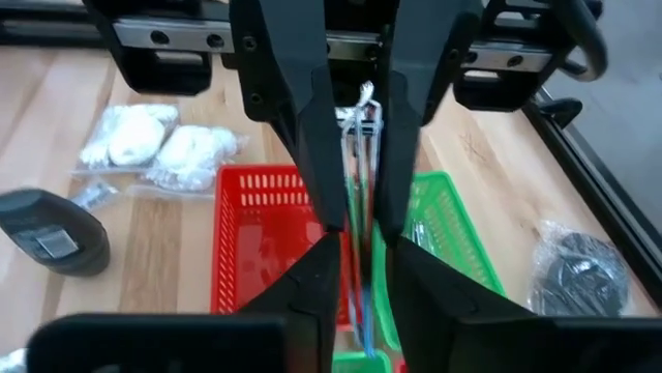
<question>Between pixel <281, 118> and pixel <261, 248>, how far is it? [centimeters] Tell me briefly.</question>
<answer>~22 cm</answer>
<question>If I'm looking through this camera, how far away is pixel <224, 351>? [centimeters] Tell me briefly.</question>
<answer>Close to 4 cm.</answer>
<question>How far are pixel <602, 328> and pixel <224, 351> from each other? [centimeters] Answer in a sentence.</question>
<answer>They're about 4 cm apart.</answer>
